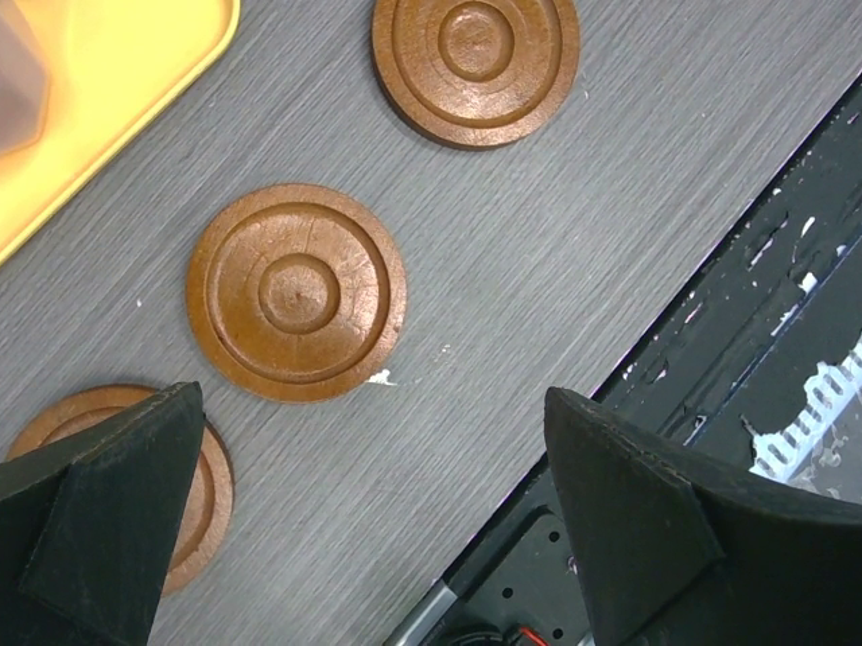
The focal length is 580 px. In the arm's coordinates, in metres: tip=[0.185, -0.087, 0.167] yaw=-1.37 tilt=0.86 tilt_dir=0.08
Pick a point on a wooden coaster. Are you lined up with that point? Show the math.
Wooden coaster: at (295, 275)
Where the gripper would land if lowered vertically: (333, 354)
Offset right in the image ≈ -0.019 m
Offset up in the image ≈ 0.041 m
Image right, in the arm's axes = (cos(yaw), sin(yaw)) = (cos(-1.37), sin(-1.37)) = (0.199, -0.980)
Image up, in the arm's axes = (-sin(yaw), cos(yaw)) = (0.980, 0.199)
Move = offset right × image right + offset up × image up = -0.019 × (0.199, -0.980) + 0.041 × (0.980, 0.199) = (0.036, 0.027) m
Goal = tip + move = (0.185, -0.087) + (0.036, 0.027) = (0.221, -0.060) m
Distance to move = √(0.036² + 0.027²) = 0.045 m
Lined up (within 0.02 m)? 0.045 ≥ 0.02, so no
